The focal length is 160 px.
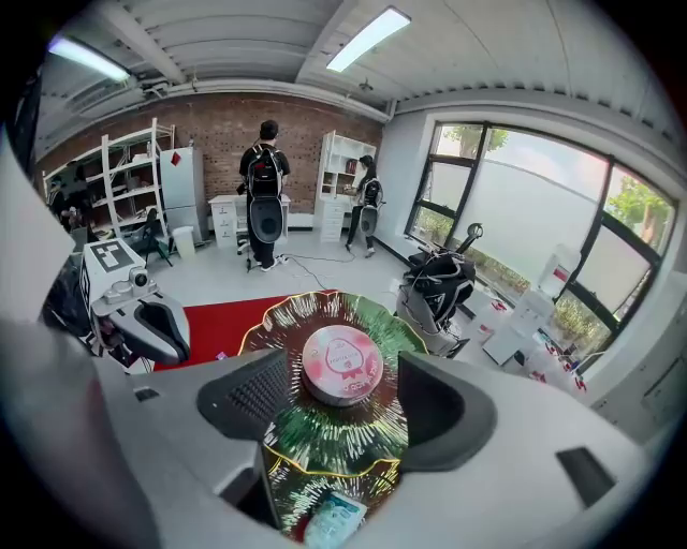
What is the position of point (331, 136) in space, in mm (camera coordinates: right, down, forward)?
(-192, -2292, 2284)

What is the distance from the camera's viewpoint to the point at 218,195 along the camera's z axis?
229.0cm

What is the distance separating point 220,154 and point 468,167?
391.8cm

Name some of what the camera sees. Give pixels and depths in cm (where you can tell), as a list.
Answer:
- pink tin (341, 365)
- dish (273, 321): 14.8 cm
- teal packet (333, 518)

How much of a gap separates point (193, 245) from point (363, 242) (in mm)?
3001

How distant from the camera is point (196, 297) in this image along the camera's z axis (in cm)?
136.8

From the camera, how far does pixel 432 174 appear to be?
241.3 cm

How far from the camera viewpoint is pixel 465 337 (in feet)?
5.015

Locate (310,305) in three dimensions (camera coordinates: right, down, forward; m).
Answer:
(-0.036, 0.037, 0.178)

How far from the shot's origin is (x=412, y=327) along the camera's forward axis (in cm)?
70.0

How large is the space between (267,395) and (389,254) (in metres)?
3.155

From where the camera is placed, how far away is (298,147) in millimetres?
2427

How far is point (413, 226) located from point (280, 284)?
263.1 centimetres

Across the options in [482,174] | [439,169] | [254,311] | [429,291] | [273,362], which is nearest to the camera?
[273,362]

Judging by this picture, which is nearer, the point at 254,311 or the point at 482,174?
the point at 254,311

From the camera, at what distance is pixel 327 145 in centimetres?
236.4

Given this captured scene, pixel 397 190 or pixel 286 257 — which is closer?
pixel 286 257

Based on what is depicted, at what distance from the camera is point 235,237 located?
225.8 cm
